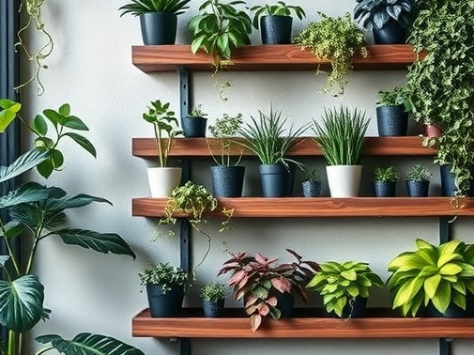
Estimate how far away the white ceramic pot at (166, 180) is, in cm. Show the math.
Edge pixels: (148, 181), (181, 181)
Physical size: about 11.6 cm
Size in pixels = 181 - 148 = 33 px
Focal length: about 840 px
Distance = focal length * physical size / size in pixels = 840 * 11.6 / 33 = 295.3 cm
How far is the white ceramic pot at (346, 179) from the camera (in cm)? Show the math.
Edge pixels: (326, 172), (362, 172)
Physical size: about 12.4 cm
Size in pixels = 362 - 326 = 36 px
Distance = focal length * physical size / size in pixels = 840 * 12.4 / 36 = 289.3 cm
